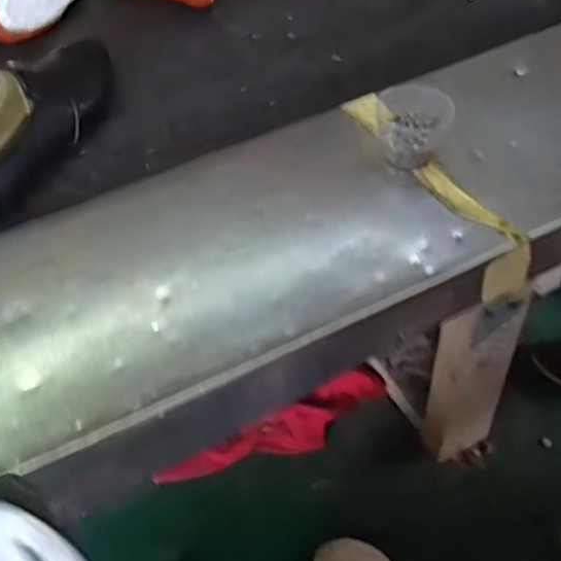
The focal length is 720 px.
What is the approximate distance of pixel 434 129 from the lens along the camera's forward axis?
0.625 m

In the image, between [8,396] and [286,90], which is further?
[286,90]

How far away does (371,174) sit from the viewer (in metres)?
0.639

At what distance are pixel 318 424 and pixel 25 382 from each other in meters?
0.789

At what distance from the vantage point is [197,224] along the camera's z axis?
599 millimetres

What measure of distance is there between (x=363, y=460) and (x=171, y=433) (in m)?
0.322

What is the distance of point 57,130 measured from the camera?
69.7 centimetres

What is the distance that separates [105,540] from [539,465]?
0.710 metres

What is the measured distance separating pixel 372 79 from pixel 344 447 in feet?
2.226

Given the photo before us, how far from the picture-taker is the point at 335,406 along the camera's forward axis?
1.241 metres

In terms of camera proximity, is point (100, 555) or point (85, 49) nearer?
point (85, 49)

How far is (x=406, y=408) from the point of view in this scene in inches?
48.04

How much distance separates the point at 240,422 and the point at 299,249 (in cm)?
71.5

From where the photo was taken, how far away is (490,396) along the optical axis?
115.3cm

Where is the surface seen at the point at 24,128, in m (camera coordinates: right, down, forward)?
(-0.247, -0.146, 0.671)

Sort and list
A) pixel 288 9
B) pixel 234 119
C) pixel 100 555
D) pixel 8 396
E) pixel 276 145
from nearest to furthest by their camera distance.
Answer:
pixel 8 396 < pixel 276 145 < pixel 234 119 < pixel 288 9 < pixel 100 555

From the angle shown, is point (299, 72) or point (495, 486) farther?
point (495, 486)

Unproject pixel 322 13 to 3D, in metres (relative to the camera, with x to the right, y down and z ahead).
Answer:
(0.052, -0.328, 0.871)

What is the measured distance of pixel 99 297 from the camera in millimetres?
555

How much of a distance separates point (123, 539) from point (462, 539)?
525mm

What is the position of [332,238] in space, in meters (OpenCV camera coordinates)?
(0.042, -0.034, 0.582)

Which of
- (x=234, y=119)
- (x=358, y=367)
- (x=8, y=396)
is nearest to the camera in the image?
(x=8, y=396)

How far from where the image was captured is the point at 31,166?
26.63 inches
